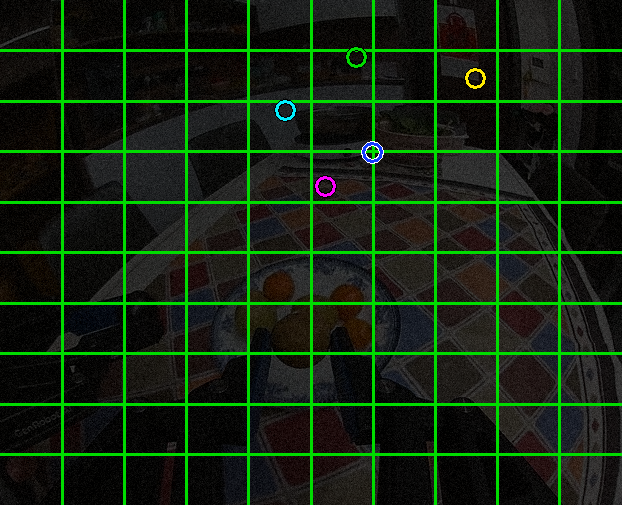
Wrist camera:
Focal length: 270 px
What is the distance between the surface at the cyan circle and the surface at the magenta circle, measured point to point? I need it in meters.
1.535 m
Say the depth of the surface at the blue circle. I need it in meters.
0.834 m
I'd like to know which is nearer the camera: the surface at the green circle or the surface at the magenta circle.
the surface at the magenta circle
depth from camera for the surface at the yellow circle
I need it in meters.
1.537 m
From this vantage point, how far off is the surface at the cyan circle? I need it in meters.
1.840 m
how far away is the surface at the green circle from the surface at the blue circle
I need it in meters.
1.453 m
